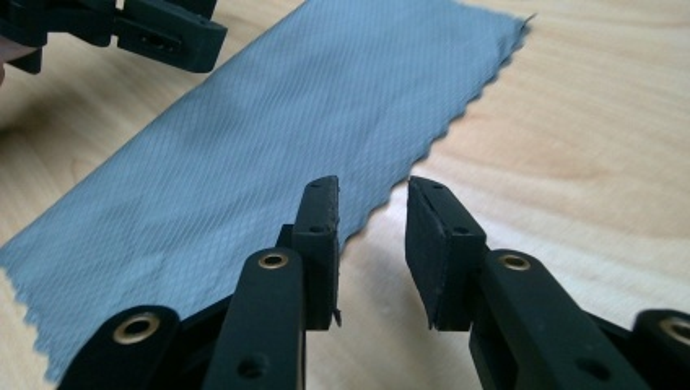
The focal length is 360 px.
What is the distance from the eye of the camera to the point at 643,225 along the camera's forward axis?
11.6 cm

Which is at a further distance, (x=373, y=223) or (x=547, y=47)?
(x=547, y=47)

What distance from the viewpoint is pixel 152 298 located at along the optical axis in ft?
0.430

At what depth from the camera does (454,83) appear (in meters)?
0.164

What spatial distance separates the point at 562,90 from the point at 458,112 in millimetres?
46

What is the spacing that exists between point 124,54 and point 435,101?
0.201 metres

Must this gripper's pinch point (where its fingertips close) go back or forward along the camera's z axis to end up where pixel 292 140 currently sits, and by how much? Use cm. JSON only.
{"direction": "forward", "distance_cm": 4.6}

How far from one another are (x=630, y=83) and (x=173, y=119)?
20.8 cm

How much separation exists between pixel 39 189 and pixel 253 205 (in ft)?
0.385

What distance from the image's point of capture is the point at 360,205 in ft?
0.443

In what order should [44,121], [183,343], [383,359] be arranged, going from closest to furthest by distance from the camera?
[183,343] → [383,359] → [44,121]

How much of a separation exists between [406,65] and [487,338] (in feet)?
0.469

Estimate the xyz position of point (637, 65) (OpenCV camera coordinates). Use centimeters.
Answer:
(12.7, -5.6, 15.3)

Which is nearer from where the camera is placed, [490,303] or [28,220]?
[490,303]

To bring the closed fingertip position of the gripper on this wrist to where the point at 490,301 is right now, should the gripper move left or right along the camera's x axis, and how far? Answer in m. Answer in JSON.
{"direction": "right", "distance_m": 0.018}

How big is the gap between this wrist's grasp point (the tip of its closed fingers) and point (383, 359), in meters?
0.044

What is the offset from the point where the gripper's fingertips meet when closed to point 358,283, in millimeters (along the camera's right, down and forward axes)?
(-4, 24, 9)

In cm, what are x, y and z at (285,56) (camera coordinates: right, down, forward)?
(-3.2, -7.6, 19.3)

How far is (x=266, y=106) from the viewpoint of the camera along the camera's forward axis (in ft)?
0.572

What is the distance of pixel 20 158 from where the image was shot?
188 mm

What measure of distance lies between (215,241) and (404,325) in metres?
0.078

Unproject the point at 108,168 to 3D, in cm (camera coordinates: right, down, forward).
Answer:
(-11.4, -1.3, 17.0)

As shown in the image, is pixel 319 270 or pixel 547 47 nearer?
pixel 319 270

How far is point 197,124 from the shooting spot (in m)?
0.174

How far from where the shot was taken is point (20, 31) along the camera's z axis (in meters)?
0.116

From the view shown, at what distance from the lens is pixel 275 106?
17.3 centimetres

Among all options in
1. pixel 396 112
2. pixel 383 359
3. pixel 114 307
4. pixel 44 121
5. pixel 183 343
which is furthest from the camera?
pixel 44 121
